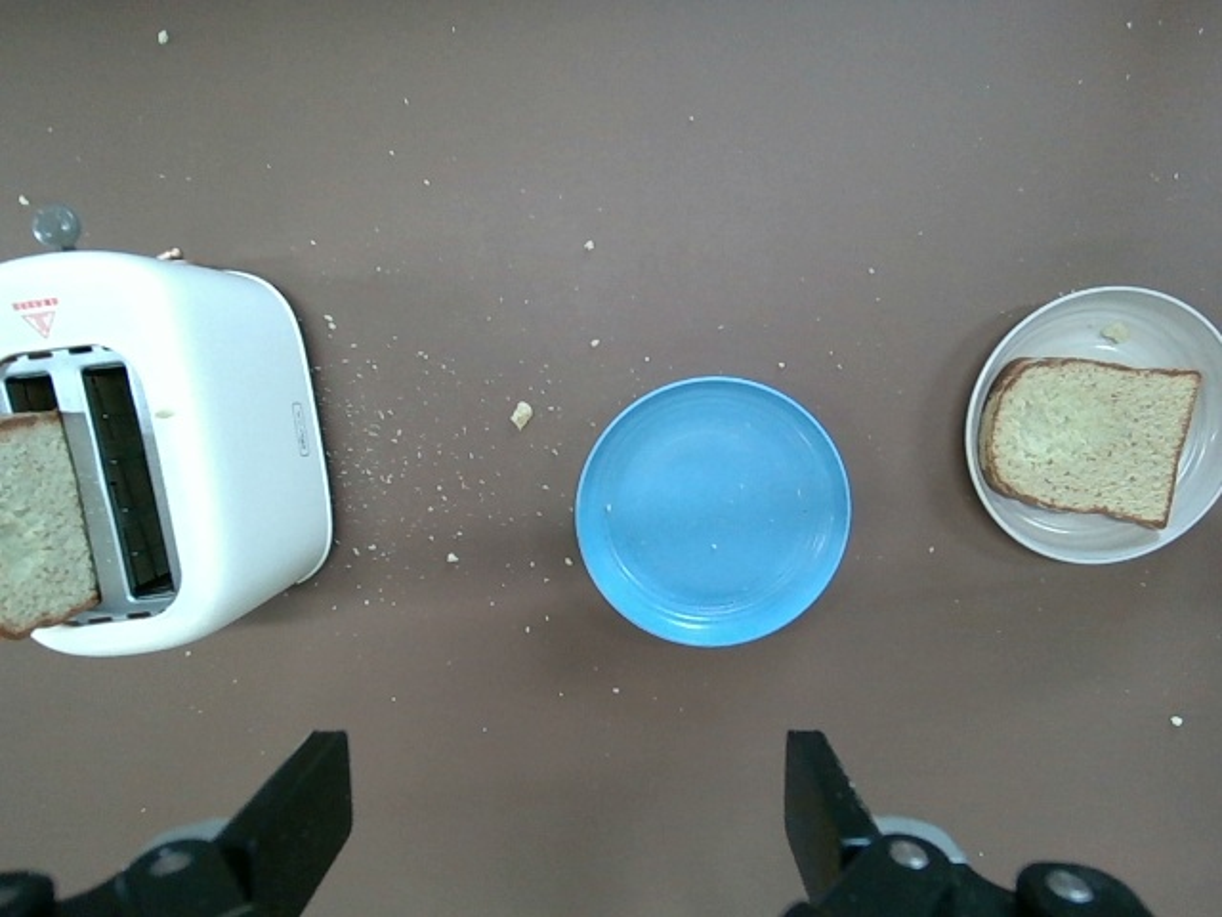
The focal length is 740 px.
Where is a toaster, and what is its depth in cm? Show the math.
Pixel: (172, 367)
Endpoints: (136, 254), (192, 640)
Size in pixels = √((192 − 136)² + (640 − 254)²) = 390 px
Actual size ≈ 21.1 cm
Depth = focal length × actual size ÷ size in pixels = 740 × 21.1 ÷ 390 = 40.0 cm
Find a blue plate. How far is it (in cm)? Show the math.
Pixel: (715, 511)
Endpoints: (575, 511), (850, 511)
Size in pixels = 850 − 575 = 275 px
Actual size ≈ 19.8 cm
Depth = focal length × actual size ÷ size in pixels = 740 × 19.8 ÷ 275 = 53.3 cm
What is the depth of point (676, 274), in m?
0.531
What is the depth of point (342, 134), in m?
0.520
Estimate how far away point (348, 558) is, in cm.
56.4
